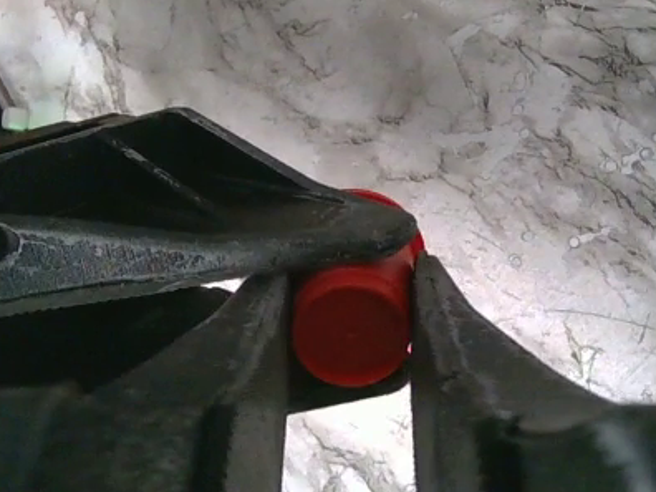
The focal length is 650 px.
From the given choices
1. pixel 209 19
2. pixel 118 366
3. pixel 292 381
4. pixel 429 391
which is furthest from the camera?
pixel 209 19

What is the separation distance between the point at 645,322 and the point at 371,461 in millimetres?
145

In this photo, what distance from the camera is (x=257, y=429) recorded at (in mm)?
84

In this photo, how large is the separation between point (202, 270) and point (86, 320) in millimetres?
57

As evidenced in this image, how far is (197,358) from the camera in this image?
0.089 m

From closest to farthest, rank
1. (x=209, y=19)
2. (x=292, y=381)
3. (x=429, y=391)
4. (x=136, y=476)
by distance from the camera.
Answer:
(x=136, y=476), (x=429, y=391), (x=292, y=381), (x=209, y=19)

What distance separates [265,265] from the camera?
127mm

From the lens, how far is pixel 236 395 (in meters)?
0.075

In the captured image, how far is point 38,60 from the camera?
0.508 m

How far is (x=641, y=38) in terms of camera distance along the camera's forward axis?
0.263 metres

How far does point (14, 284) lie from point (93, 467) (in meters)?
0.094

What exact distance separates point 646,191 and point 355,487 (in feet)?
0.643

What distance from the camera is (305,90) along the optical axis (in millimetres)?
361

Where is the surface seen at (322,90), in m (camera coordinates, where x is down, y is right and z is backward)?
(-0.086, -0.003, -0.355)

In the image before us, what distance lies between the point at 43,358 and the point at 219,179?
0.060 m

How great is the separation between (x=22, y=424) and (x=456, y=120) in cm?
29.4

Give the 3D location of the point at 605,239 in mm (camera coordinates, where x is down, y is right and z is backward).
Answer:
(-3, 117, -268)

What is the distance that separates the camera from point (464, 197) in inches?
11.99

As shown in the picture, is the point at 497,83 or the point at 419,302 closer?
the point at 419,302

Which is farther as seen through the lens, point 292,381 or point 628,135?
point 628,135

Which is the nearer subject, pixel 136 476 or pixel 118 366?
pixel 136 476

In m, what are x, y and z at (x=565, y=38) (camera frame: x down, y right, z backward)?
(-0.093, 0.107, -0.281)

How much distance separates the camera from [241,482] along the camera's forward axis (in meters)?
0.073
